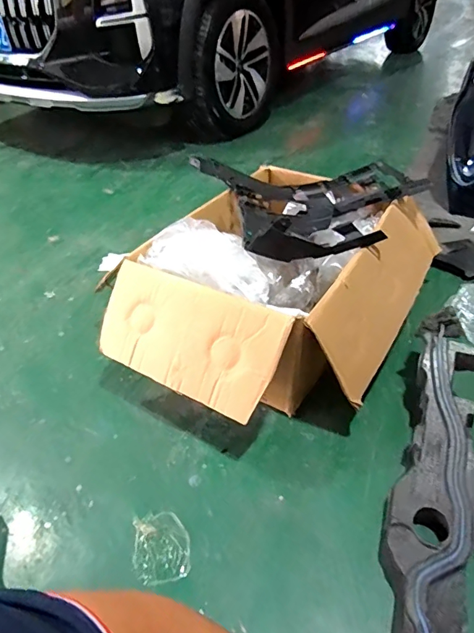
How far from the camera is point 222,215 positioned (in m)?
1.359

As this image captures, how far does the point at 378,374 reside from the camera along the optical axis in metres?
1.100

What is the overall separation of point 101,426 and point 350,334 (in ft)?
1.983

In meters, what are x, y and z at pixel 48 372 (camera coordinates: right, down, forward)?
(-0.500, 0.150, 1.165)

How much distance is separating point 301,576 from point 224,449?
0.301 metres

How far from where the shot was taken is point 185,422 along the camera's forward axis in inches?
40.30

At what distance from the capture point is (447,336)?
0.984m

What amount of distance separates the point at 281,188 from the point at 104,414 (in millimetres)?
858

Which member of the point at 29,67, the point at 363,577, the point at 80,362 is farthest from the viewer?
the point at 29,67

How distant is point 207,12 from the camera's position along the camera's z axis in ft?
6.853

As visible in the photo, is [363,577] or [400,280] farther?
[400,280]

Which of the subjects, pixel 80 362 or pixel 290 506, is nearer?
pixel 290 506

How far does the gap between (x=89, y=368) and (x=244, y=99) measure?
200.1cm

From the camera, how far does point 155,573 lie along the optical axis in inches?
30.03

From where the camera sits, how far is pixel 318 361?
1.036 metres

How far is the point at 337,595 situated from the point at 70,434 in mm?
651

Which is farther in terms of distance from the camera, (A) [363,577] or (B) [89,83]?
(B) [89,83]

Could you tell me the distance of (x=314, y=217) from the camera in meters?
1.178

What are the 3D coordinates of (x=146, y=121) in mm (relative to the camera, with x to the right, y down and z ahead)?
(-503, -1083, 2495)

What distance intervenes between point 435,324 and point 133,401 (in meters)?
0.729

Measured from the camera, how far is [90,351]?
121.3 cm

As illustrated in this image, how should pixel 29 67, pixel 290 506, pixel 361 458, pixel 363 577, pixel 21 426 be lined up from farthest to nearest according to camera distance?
1. pixel 29 67
2. pixel 21 426
3. pixel 361 458
4. pixel 290 506
5. pixel 363 577

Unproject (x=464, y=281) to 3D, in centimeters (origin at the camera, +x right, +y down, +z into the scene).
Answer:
(69.5, -10.5, 137.7)
